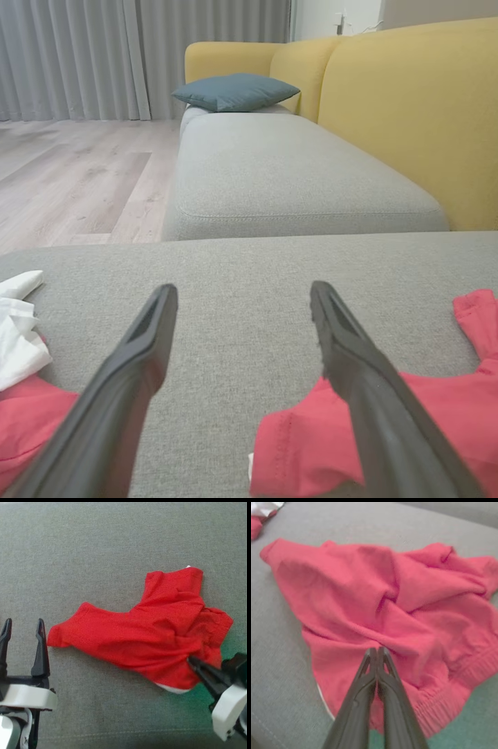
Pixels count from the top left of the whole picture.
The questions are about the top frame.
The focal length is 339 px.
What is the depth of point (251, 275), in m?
0.36
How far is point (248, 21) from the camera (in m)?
3.18
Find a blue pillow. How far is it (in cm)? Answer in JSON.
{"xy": [234, 92], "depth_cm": 156.9}
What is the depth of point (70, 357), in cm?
25.9
